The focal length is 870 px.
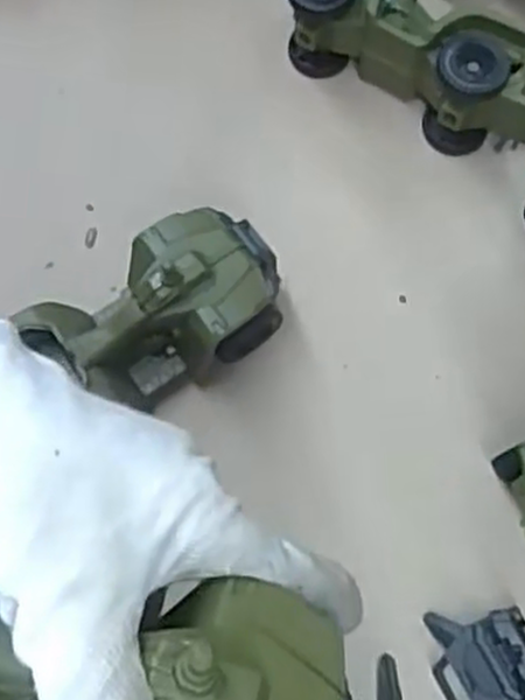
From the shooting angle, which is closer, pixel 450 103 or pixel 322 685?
pixel 322 685

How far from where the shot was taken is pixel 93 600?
9.96 inches

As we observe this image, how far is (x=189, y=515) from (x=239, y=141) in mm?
360

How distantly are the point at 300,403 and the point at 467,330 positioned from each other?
114mm

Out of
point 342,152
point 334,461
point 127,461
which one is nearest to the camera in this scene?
point 127,461

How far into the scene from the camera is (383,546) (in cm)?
51.0

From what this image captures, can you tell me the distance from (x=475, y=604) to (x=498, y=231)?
225mm

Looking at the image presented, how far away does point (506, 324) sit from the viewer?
53.8cm

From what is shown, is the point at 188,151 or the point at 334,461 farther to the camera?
the point at 188,151

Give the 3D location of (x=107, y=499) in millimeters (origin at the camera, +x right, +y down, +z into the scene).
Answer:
(-45, 43, 262)

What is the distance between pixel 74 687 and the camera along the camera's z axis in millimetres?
243

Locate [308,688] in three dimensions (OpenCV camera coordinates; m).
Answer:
(0.014, 0.100, 0.276)

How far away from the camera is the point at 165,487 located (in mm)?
271

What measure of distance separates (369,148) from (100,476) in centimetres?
38.3

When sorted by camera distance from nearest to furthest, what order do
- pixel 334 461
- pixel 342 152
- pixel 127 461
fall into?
pixel 127 461, pixel 334 461, pixel 342 152

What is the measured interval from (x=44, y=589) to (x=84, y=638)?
17mm

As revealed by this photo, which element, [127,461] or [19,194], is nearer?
[127,461]

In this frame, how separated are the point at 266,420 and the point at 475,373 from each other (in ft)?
0.430

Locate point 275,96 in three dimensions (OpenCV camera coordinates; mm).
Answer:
(9, -179, 596)

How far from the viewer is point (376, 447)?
526 mm

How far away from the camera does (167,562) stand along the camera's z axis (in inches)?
10.75

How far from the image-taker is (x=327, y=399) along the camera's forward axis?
0.533m

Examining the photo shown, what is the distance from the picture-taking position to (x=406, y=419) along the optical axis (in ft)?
1.741
